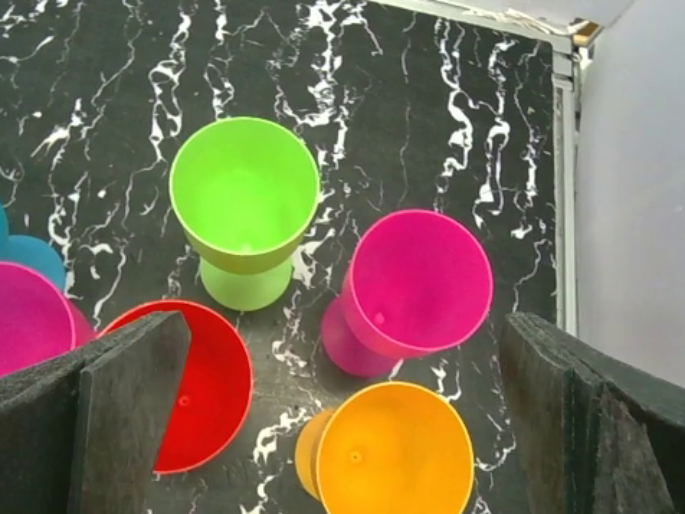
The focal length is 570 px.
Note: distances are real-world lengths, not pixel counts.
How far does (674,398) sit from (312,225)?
0.422 metres

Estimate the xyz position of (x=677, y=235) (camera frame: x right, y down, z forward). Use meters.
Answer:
(0.266, -0.017, 0.436)

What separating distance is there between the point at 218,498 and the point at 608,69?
22.27 inches

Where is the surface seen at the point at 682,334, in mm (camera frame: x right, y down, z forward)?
(254, 58, 408)

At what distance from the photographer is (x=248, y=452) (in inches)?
17.01

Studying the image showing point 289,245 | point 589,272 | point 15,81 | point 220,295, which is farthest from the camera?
point 589,272

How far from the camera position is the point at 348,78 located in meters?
0.548

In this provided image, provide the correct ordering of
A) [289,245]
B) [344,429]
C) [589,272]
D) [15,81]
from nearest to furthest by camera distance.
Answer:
[289,245] → [344,429] → [15,81] → [589,272]

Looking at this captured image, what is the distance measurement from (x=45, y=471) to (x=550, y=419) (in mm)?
90

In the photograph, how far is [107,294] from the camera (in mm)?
451

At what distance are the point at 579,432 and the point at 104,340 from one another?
0.307 feet

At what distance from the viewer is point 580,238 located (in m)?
0.557

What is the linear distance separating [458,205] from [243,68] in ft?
0.779

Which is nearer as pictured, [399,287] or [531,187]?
[399,287]

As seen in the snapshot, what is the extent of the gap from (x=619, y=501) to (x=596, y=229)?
1.670 ft

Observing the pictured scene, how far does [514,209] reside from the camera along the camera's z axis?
0.534 meters

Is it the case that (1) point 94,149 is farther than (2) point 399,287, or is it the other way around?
(1) point 94,149

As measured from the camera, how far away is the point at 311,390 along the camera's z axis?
454 mm

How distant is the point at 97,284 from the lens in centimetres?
45.2

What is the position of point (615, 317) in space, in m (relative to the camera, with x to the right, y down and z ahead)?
(0.240, 0.053, 0.486)

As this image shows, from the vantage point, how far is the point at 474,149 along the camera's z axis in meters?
0.547

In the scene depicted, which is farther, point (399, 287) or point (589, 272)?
point (589, 272)

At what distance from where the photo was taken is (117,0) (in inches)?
20.97
